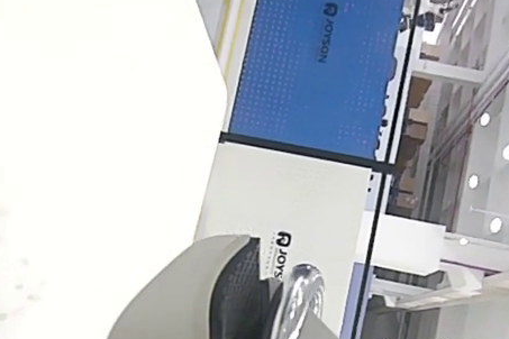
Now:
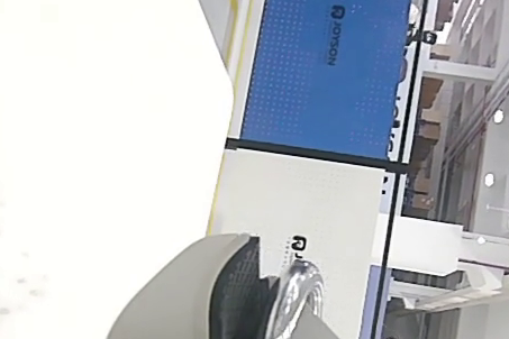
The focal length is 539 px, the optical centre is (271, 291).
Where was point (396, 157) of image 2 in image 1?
[382, 157]
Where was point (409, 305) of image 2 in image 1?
[390, 303]
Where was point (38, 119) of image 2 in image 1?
[42, 126]
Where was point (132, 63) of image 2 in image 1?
[133, 68]
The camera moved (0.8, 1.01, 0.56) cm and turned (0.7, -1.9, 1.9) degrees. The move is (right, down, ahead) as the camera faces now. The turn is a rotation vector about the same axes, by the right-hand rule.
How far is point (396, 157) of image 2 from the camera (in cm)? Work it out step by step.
Same point in image 1: (382, 157)
Lens distortion: small
Without the rotation = (382, 157) rotated by (-0.7, 1.9, -1.9) degrees = (396, 159)
Shift in y = 159 − 157 = 2 px, too small to triangulate
Depth ≈ 332.3 cm
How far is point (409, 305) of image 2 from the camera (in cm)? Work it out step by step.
Same point in image 1: (390, 303)
Lens distortion: small
Without the rotation = (390, 303) rotated by (-0.7, 1.9, -1.9) degrees = (409, 305)
Shift in x = 409 − 409 = 0 px, too small to triangulate
Depth ≈ 754.9 cm
